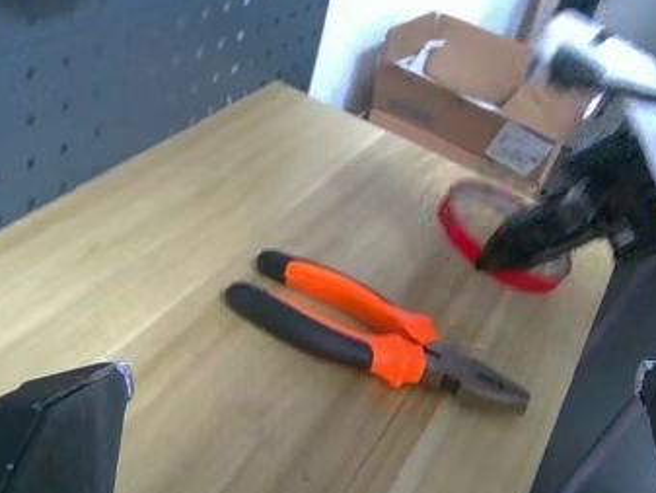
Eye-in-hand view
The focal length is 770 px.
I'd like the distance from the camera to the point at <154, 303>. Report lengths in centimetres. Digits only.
37.8
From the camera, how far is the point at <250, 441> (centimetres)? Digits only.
32.1
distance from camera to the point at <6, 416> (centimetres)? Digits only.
7.5
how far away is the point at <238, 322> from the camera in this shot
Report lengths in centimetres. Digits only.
38.1
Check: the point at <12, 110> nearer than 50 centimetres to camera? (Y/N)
Y
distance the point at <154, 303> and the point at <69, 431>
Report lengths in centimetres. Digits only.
30.4
